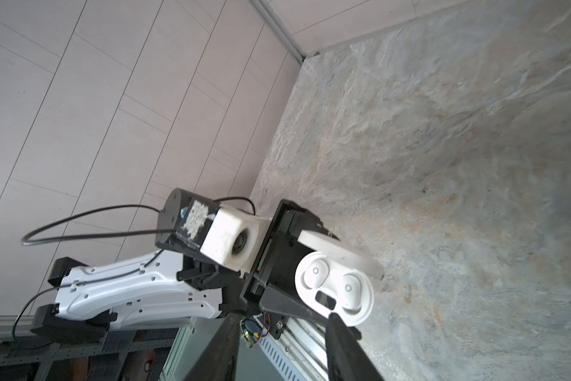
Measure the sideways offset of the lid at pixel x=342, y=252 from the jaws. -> That's 4.1 centimetres right.
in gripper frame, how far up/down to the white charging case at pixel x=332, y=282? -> The gripper should go 3.5 centimetres down.
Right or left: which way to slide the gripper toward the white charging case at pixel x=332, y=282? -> Should be right.
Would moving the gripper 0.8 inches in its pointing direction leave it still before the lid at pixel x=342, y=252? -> Yep.
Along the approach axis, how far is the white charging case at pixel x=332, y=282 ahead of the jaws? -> Looks like 5.7 centimetres.
